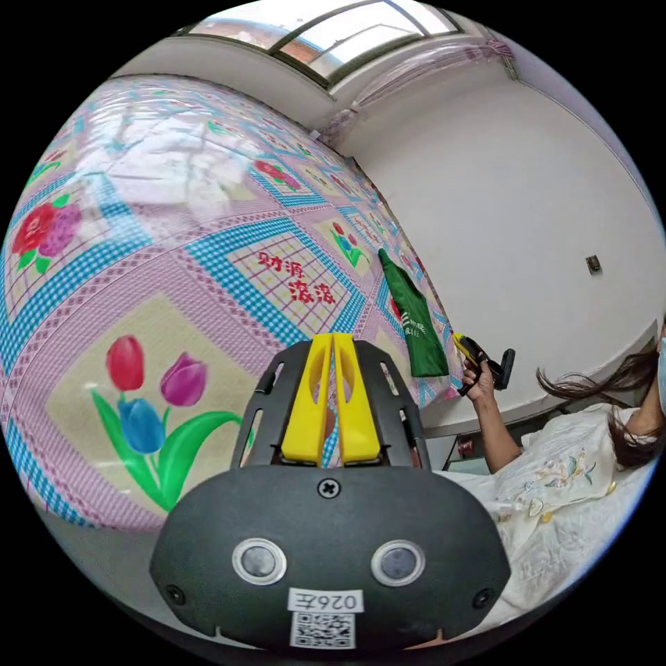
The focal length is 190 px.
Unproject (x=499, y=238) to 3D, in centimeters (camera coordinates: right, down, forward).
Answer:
(69.3, -42.3, 58.2)

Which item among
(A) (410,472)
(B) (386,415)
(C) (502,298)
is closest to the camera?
(A) (410,472)

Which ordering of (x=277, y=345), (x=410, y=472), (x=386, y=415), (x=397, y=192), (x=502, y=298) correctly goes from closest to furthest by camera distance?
1. (x=410, y=472)
2. (x=386, y=415)
3. (x=277, y=345)
4. (x=502, y=298)
5. (x=397, y=192)

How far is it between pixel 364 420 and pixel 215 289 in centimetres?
12.5

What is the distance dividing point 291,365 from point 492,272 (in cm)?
89.4

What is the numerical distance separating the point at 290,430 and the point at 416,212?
109.3 centimetres

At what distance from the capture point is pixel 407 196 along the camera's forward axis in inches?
33.09

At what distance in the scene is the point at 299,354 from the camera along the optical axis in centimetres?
10.2

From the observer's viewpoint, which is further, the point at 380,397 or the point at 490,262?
the point at 490,262

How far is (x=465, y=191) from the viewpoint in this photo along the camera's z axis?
2.115 feet

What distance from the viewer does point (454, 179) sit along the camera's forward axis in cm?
66.8

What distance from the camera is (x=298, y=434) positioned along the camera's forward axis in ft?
0.219

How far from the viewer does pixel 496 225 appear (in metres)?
0.582

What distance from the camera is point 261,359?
130 mm

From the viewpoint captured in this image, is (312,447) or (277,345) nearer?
(312,447)

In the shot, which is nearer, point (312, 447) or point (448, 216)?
point (312, 447)

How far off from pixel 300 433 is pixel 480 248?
95.1cm

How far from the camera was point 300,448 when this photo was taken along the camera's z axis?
0.205 feet

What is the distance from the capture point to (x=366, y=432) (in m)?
0.068

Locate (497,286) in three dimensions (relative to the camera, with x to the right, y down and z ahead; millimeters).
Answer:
(655, -209, 611)

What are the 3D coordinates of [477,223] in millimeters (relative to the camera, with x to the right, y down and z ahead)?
(628, -511, 636)

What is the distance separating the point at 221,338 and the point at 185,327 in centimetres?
2.4

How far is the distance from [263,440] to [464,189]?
1.149 meters
